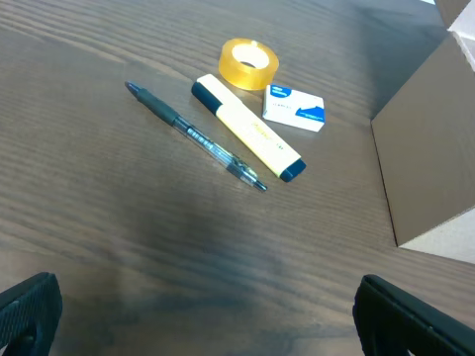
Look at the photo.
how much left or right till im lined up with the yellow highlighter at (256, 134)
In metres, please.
Right: 0.041 metres.
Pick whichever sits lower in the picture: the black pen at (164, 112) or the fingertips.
The fingertips.
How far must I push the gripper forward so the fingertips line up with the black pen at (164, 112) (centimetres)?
Approx. 18.1 centimetres.
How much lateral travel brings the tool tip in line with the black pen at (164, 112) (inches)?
Left: 1.3 inches.
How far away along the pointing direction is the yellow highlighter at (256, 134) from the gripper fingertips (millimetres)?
Approx. 174 millimetres.
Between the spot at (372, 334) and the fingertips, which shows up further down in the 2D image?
The spot at (372, 334).
